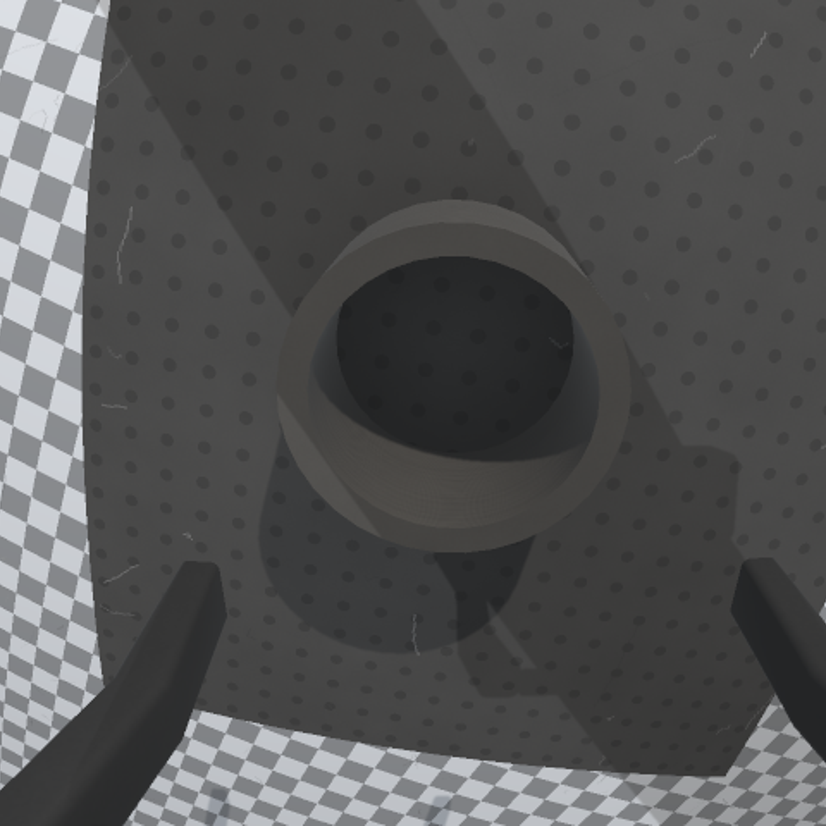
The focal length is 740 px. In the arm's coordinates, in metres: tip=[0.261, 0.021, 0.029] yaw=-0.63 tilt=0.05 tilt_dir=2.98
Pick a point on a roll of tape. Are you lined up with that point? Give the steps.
Roll of tape: pixel (453, 482)
Where the gripper would land: (474, 353)
Error right in the picture ≈ -0.006 m
Error up in the picture ≈ -0.036 m
Picture right, in the arm's axes = (cos(yaw), sin(yaw)) = (cos(-0.63), sin(-0.63)) = (0.808, -0.589)
Picture up, in the arm's axes = (-sin(yaw), cos(yaw)) = (0.589, 0.808)
Move = error right * picture right + error up * picture up = -0.006 * (0.808, -0.589) + (-0.036) * (0.589, 0.808) = (-0.026, -0.026) m
Goal = tip + move = (0.261, 0.021) + (-0.026, -0.026) = (0.235, -0.005) m
Length of the move = sqrt((-0.026)^2 + (-0.026)^2) = 0.037 m
Lined up (within 0.02 m)? 0.037 >= 0.02, so no
